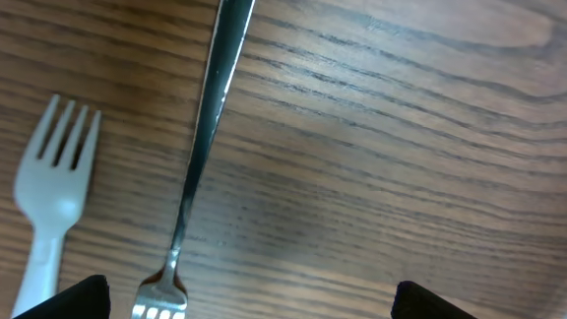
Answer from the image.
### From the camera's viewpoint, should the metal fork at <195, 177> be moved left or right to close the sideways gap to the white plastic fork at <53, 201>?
left

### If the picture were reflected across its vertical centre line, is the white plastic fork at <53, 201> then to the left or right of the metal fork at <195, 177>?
right

